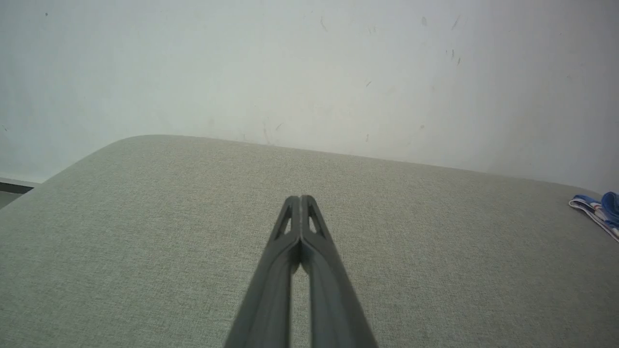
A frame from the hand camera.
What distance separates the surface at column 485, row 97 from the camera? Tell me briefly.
The camera sees the surface at column 485, row 97 at a depth of 21.0in.
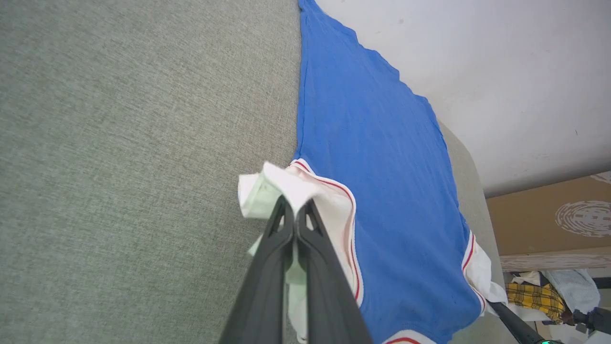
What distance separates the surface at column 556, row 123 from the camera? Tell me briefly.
The camera sees the surface at column 556, row 123 at a depth of 26.0in.
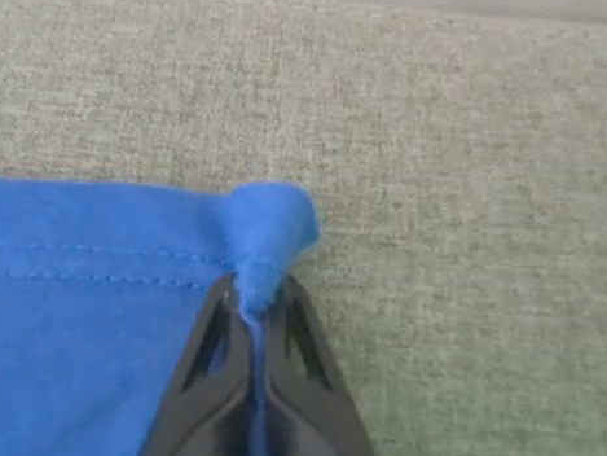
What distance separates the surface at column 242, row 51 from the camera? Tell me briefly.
The camera sees the surface at column 242, row 51 at a depth of 5.5in.
